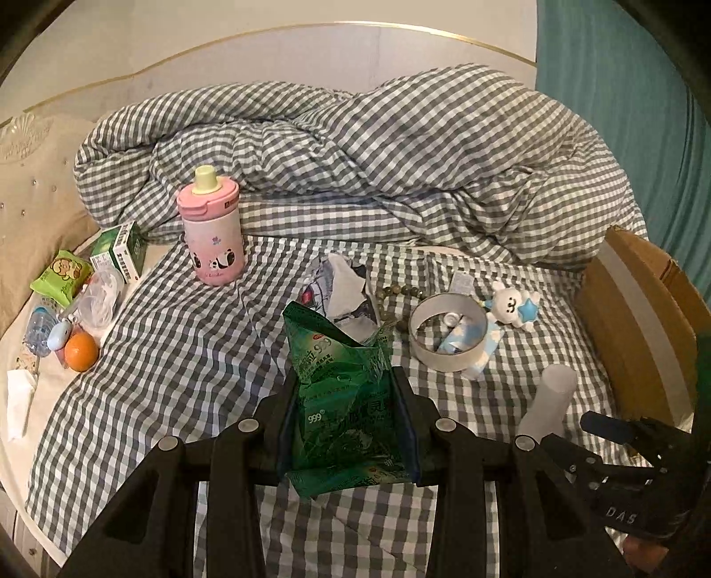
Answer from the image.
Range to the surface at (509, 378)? about 24.8 cm
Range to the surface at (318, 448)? about 9.5 cm
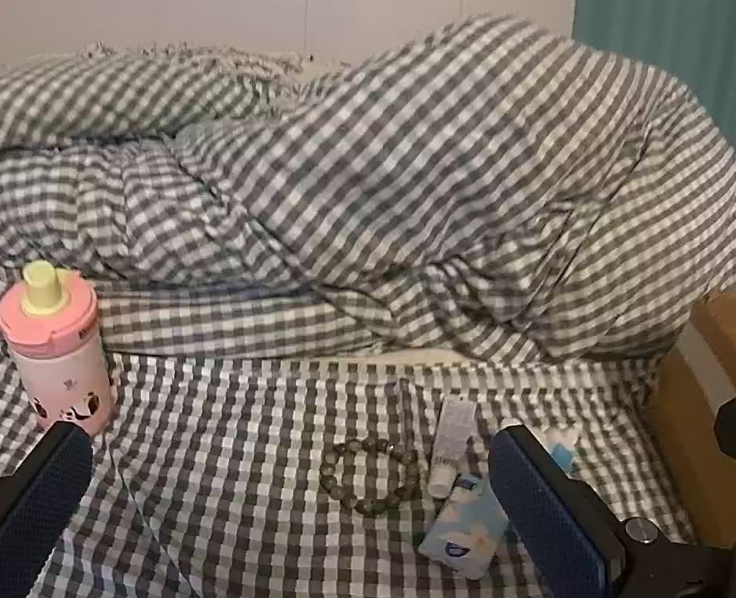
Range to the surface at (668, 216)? about 44.8 cm
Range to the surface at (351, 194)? about 39.6 cm
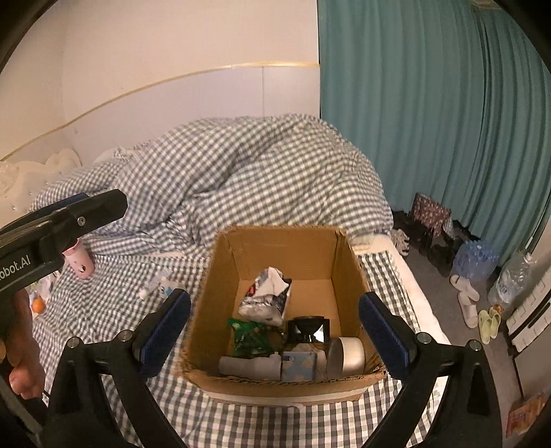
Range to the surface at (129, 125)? about 108.5 cm
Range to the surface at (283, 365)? about 27.6 cm
